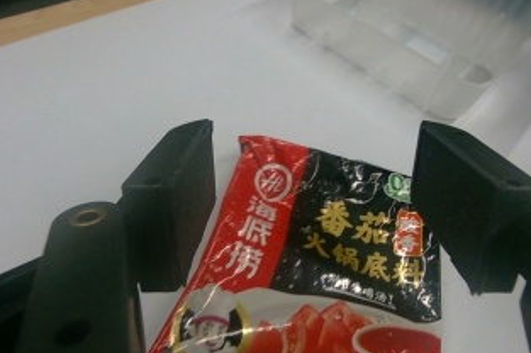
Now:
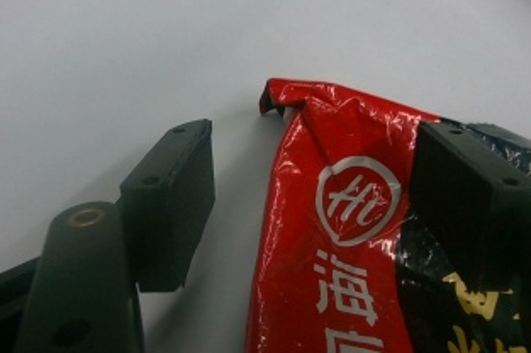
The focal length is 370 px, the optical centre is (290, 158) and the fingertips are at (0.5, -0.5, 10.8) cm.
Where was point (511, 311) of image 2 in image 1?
[351, 234]
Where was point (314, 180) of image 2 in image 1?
[253, 172]
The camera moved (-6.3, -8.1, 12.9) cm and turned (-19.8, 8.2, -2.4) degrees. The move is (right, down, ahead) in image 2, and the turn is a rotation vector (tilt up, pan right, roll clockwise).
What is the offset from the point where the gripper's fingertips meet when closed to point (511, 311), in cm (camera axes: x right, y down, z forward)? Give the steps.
Same point in image 1: (351, 234)
Lens distortion: small
Corrected for the turn = (351, 234) rotated by (19.8, -8.2, 2.4) degrees = (296, 106)
Parallax in x = 296 - 511 = -215 px
Pixels from centre = 296 - 290 = 6 px
Depth = (focal length * move right - pixels from centre * move ahead) / parallax = (370 * (-6.3) - 6 * 12.9) / (-215) = (-2331 - 77.4) / (-215) = -2408.4 / (-215) = 11.2 cm
Right of the camera = (x - centre x) * depth / focal length = (511 - 290) * 11.2 / 370 = 6.7 cm
Down from the camera = (y - centre y) * depth / focal length = (311 - 158) * 11.2 / 370 = 4.6 cm
From the fingertips = (right, down, depth) - fingertips = (6.7, 4.6, 11.2) - (0.5, -0.5, 10.8) = (6.2, 5.1, 0.4) cm
Would closing now pinch that exact spot? no
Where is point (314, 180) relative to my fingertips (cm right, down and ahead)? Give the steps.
Same point in image 1: (253, 172)
Lens distortion: small
Corrected for the turn = (253, 172) rotated by (19.8, -8.2, 2.4) degrees = (197, 36)
Parallax in y = 36 - 180 = -144 px
Pixels from centre = 36 - 158 = -122 px
Depth = (focal length * move down - pixels from centre * move ahead) / parallax = (370 * (-8.1) - (-122) * 12.9) / (-144) = (-2997 - (-1573.8)) / (-144) = -1423.2 / (-144) = 9.9 cm
Right of the camera = (x - centre x) * depth / focal length = (314 - 290) * 9.9 / 370 = 0.6 cm
Down from the camera = (y - centre y) * depth / focal length = (180 - 158) * 9.9 / 370 = 0.6 cm
From the fingertips = (right, down, depth) - fingertips = (0.6, 0.6, 9.9) - (0.5, -0.5, 10.8) = (0.1, 1.1, -0.9) cm
Would closing now pinch that exact spot? yes
